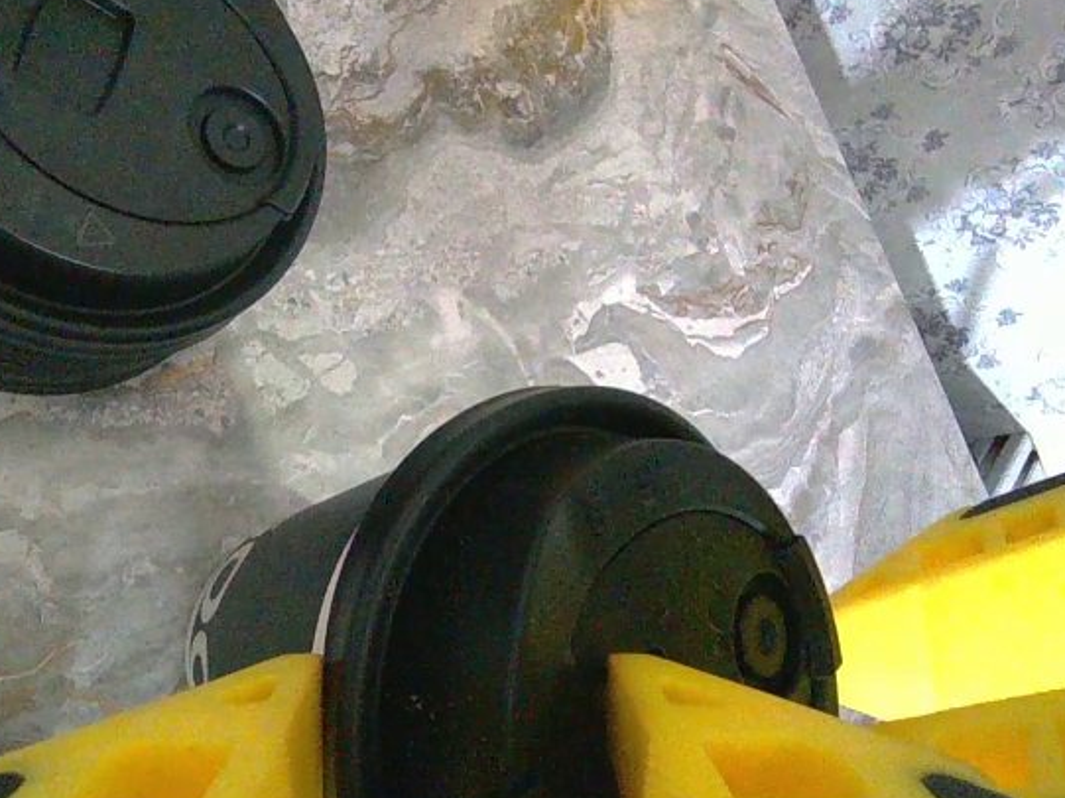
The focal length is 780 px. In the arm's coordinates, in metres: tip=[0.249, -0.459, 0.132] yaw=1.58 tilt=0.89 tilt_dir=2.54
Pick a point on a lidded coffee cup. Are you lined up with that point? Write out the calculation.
Lidded coffee cup: pixel (563, 590)
Going straight down, the gripper lands at: (465, 701)
Error right in the image: about 0.005 m
Error up in the image: about 0.013 m
Image right, in the arm's axes = (cos(yaw), sin(yaw)) = (cos(1.58), sin(1.58)) = (-0.009, 1.000)
Image up, in the arm's axes = (-sin(yaw), cos(yaw)) = (-1.000, -0.009)
Move = error right * image right + error up * image up = 0.005 * (-0.009, 1.000) + 0.013 * (-1.000, -0.009) = (-0.013, 0.005) m
Goal = tip + move = (0.249, -0.459) + (-0.013, 0.005) = (0.236, -0.454) m
Length of the move = sqrt((-0.013)^2 + 0.005^2) = 0.014 m
Lined up (within 0.02 m)? 0.014 < 0.02, so yes
